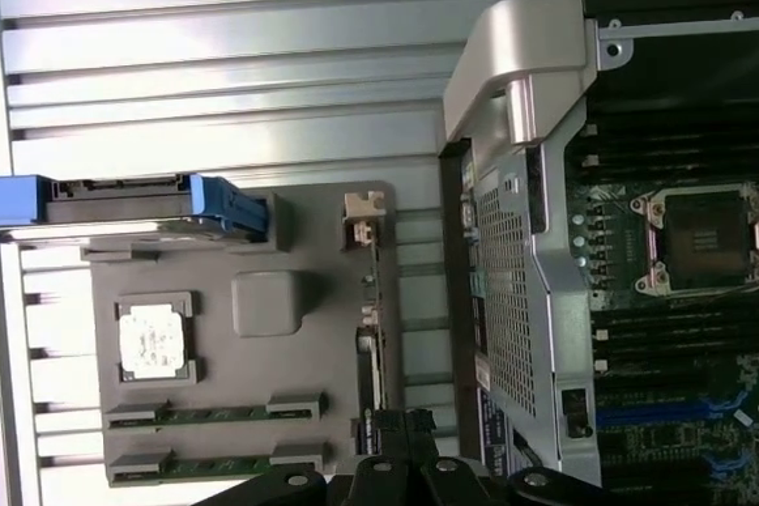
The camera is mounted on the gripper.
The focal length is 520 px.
What gripper opening do I need for the square silver processor chip located at column 153, row 345? Answer: The square silver processor chip located at column 153, row 345: about 1.8 inches.
